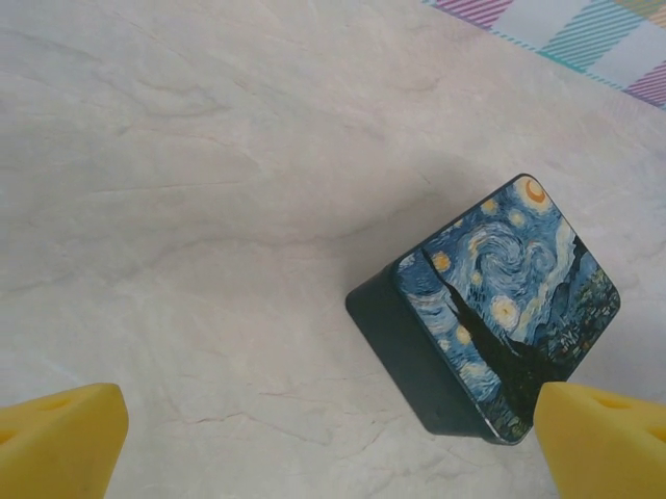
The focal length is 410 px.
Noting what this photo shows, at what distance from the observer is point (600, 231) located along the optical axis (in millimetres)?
460

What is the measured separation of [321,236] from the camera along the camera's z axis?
0.322 metres

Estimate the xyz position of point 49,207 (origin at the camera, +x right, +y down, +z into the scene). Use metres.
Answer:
(-0.176, -0.028, 0.256)

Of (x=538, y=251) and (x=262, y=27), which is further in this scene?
(x=262, y=27)

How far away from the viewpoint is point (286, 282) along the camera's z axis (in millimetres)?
298

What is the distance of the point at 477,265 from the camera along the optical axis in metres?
0.270

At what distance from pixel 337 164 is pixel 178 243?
0.494 ft

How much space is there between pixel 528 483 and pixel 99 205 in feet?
1.229

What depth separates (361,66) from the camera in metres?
0.409

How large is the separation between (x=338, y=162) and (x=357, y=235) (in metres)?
0.068

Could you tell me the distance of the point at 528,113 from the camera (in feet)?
1.601

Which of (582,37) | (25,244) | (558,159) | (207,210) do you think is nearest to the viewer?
(25,244)

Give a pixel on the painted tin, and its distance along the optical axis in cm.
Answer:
(510,301), 27.0 cm

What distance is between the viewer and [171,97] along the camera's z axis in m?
0.316

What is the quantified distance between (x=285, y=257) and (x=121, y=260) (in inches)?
4.35

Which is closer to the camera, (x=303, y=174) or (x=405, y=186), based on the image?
(x=303, y=174)

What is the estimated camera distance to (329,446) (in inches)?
10.58

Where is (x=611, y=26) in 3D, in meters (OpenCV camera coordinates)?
(0.375, -0.296, 0.533)
